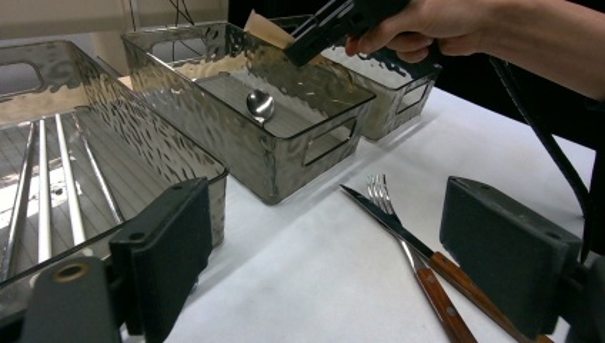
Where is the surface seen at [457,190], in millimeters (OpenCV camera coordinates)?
(44, 5, 87)

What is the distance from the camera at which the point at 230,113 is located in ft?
0.874

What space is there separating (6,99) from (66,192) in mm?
140

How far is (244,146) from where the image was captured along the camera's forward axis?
273mm

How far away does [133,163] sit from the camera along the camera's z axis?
29.8 centimetres

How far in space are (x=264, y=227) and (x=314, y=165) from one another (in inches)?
3.18

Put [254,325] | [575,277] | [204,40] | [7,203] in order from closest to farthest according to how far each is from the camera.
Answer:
[575,277] → [254,325] → [7,203] → [204,40]

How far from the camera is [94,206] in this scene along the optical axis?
0.827ft

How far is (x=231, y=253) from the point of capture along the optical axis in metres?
0.243

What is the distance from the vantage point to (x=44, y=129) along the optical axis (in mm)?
315

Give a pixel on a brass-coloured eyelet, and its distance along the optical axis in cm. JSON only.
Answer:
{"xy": [69, 273], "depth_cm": 6.2}

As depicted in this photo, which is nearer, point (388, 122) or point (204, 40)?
point (388, 122)

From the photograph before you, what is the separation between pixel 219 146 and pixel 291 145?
0.290 ft

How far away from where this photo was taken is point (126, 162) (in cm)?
29.8

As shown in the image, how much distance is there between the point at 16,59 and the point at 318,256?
1.103ft

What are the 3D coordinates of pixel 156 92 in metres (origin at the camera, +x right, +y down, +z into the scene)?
(-0.164, -0.089, 0.346)

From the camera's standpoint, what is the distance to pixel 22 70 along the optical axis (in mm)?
301

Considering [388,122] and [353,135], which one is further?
[388,122]
